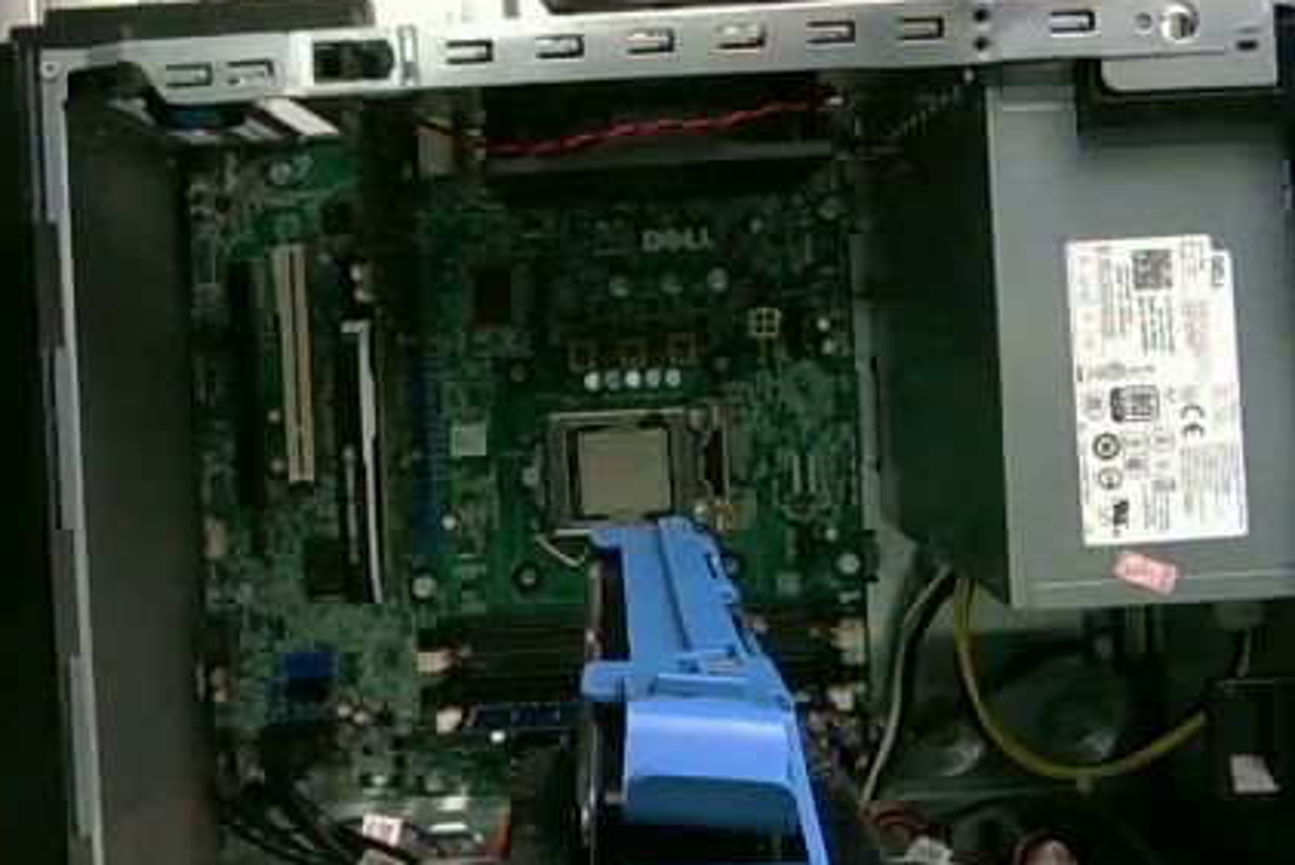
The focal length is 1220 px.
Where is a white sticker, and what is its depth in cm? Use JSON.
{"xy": [1151, 300], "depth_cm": 30.9}
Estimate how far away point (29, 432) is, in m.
0.294
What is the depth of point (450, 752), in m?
0.445
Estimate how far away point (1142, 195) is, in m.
0.309
